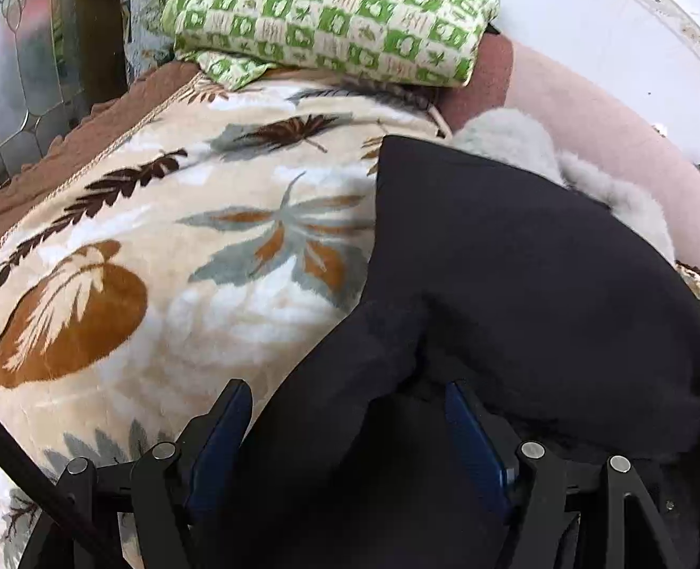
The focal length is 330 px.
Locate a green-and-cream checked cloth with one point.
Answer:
[340, 12]

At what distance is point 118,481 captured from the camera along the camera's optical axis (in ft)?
0.185

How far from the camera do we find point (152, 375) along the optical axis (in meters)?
0.151

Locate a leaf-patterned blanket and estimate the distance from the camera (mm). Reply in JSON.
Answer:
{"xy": [139, 241], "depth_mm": 195}

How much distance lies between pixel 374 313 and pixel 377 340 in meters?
0.014

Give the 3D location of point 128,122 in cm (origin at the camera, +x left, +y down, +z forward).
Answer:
(30.2, -22.7, 33.1)

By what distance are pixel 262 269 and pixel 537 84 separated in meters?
0.508

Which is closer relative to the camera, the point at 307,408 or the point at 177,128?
the point at 307,408

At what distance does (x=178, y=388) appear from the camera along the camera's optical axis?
151mm

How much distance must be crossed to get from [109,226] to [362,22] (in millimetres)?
370

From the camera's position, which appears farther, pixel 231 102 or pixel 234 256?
pixel 231 102

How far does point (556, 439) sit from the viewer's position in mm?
116

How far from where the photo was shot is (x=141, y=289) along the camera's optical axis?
0.576 feet

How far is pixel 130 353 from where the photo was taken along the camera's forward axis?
15.3 centimetres

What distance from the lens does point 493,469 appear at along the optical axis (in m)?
0.066

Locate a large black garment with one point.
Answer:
(511, 273)

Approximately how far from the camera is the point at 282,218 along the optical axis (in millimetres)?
254

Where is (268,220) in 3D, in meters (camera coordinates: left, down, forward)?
(0.064, -0.051, 0.249)

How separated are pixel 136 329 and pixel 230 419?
0.117m

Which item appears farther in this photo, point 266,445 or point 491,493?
point 266,445
